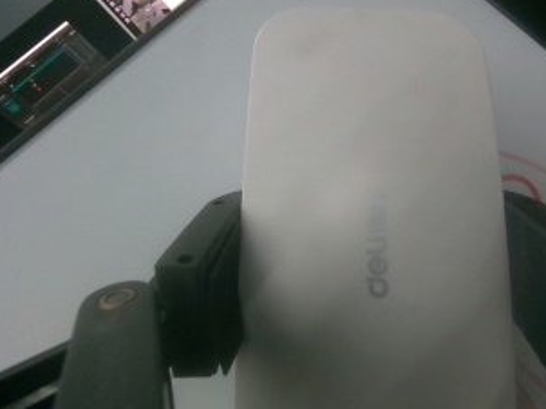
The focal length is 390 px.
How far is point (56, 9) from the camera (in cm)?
124.7
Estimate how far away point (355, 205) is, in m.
0.085
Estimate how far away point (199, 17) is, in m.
0.134
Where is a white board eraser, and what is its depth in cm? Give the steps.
Location: (373, 268)
Endpoints: (243, 209), (501, 209)
Apparent size = 501 - 243 = 258 px
Actual size ≈ 5.7 cm
Depth = focal length × actual size / apparent size = 390 × 5.7 / 258 = 8.6 cm
